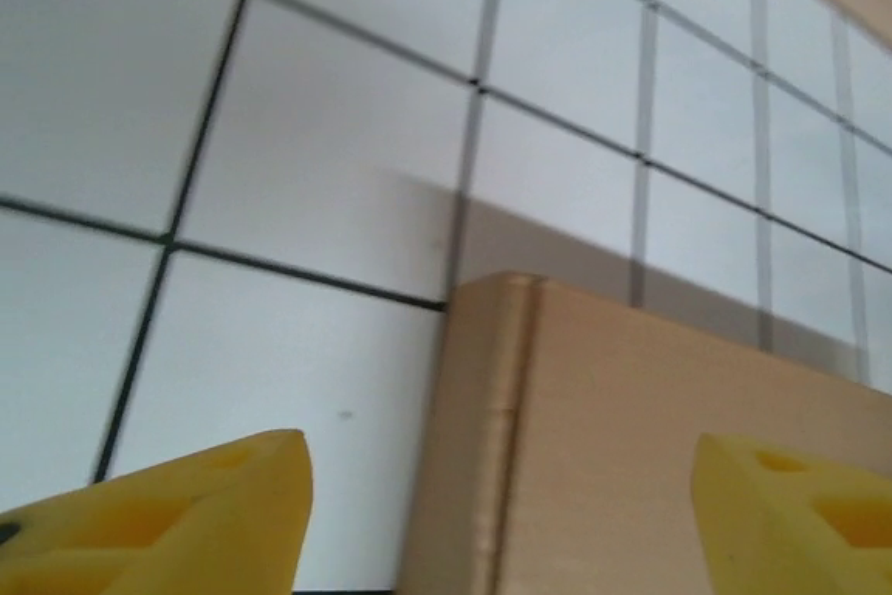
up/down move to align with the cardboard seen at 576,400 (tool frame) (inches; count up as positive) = -2.5
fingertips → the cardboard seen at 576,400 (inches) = 4.4
